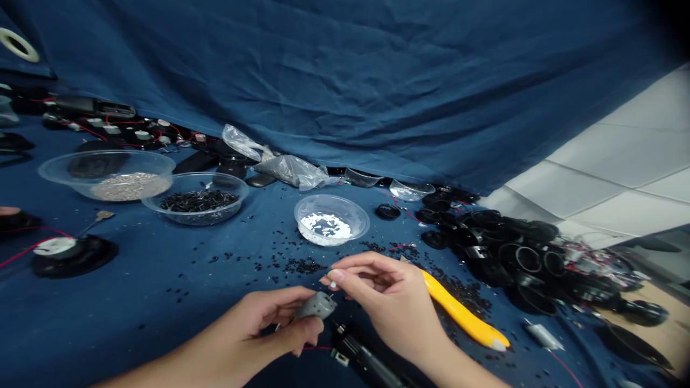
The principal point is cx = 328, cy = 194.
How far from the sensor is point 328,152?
20.32 inches

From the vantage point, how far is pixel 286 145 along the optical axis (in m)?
0.51

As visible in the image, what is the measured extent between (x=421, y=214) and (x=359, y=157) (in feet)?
0.91

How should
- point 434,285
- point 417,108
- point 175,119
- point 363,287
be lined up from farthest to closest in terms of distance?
point 175,119 > point 417,108 > point 434,285 > point 363,287

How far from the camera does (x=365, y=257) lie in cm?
17.0

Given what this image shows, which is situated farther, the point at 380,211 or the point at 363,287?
the point at 380,211

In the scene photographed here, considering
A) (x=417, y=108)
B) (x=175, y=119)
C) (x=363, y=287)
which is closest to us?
(x=363, y=287)

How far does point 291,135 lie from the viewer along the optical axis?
1.601 ft

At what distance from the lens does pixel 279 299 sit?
0.515 feet

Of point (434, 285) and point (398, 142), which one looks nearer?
point (434, 285)

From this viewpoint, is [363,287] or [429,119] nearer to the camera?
[363,287]

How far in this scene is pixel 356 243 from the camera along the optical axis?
33.5 cm

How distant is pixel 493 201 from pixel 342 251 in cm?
65.5

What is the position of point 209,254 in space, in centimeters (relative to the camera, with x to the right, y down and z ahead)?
(-17.5, 11.6, 25.3)

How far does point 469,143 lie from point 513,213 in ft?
1.11

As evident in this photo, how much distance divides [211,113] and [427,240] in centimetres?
68.9

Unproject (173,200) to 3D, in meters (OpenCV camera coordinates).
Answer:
(-0.256, 0.014, 0.282)

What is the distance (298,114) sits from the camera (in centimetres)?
44.4

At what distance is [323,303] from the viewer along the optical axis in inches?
6.02

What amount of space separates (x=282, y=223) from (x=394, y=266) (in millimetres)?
233

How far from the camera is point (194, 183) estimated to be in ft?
1.18

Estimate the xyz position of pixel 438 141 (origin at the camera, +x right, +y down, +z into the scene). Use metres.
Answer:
(0.299, -0.194, 0.469)

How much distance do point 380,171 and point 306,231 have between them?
0.34m
